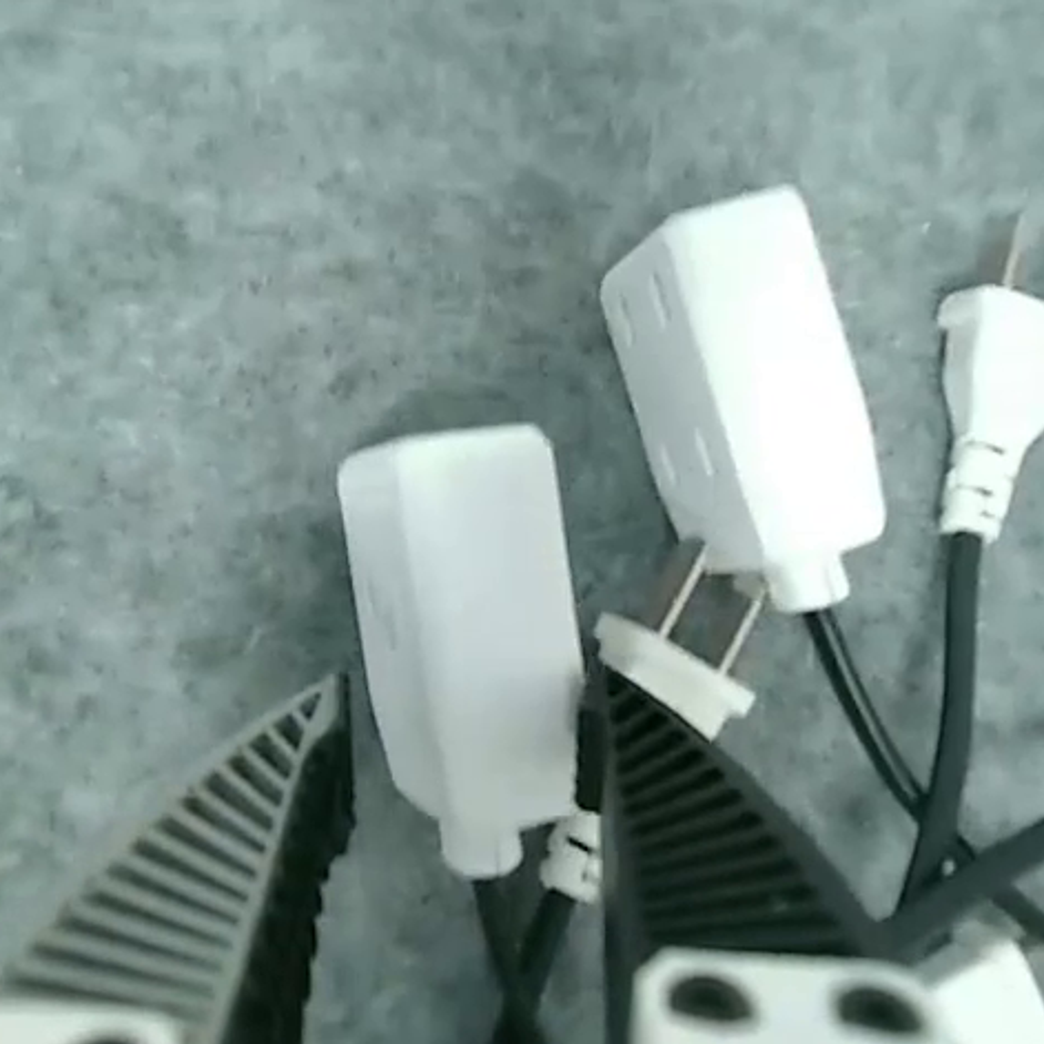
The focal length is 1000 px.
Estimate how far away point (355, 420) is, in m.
0.153
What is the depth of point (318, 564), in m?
0.149
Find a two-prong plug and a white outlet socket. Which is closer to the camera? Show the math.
Two-prong plug: at (672, 659), depth ≈ 14.2 cm
White outlet socket: at (453, 621), depth ≈ 12.0 cm
Depths: 12.0 < 14.2
Answer: white outlet socket
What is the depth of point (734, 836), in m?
0.094
